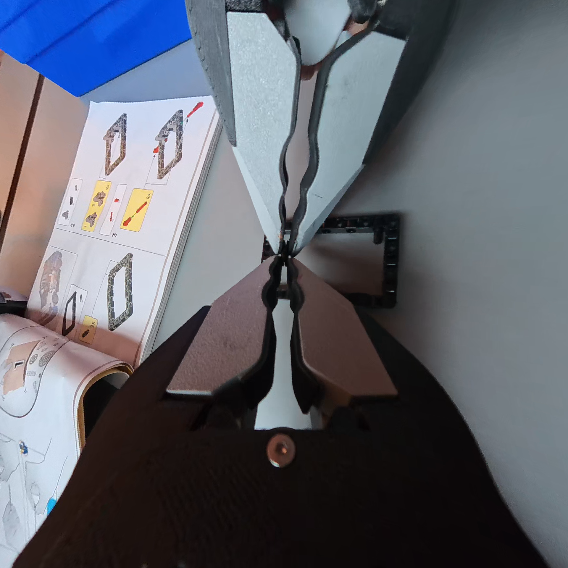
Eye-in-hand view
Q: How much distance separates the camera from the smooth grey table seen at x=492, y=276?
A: roughly 127 millimetres
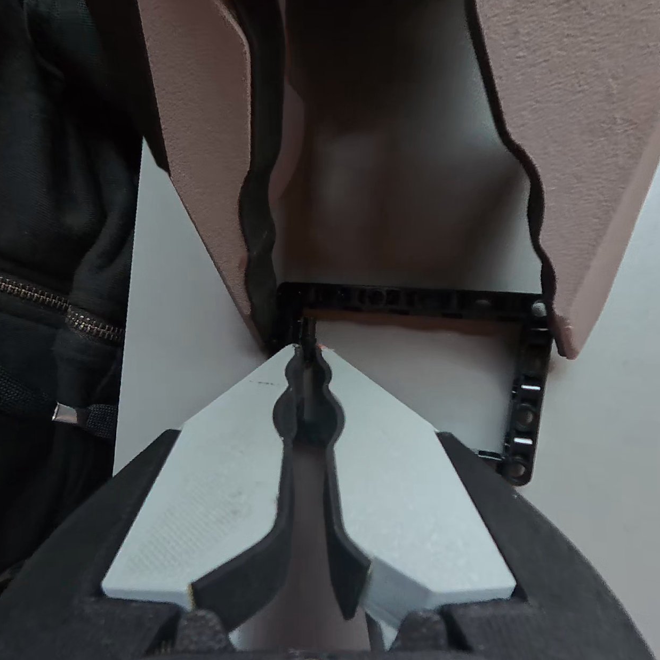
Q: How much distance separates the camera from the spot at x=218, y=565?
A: roughly 61 millimetres
